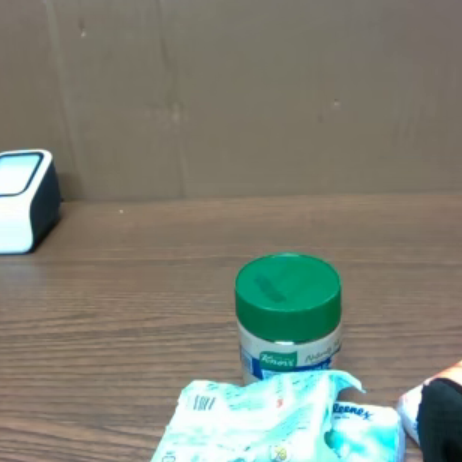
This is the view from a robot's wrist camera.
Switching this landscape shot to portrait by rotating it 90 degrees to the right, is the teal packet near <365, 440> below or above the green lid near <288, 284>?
below
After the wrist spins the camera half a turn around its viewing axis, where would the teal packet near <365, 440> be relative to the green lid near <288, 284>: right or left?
left
